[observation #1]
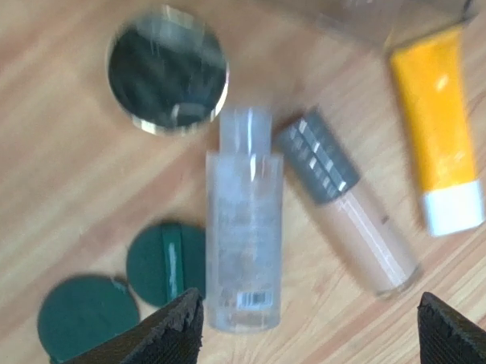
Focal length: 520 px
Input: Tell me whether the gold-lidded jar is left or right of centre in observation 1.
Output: left
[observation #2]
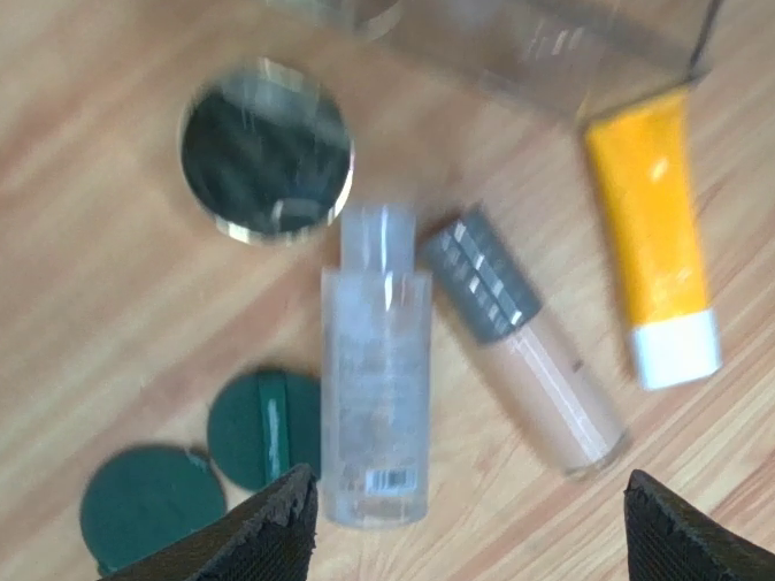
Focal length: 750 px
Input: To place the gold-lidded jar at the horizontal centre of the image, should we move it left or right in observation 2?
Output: right
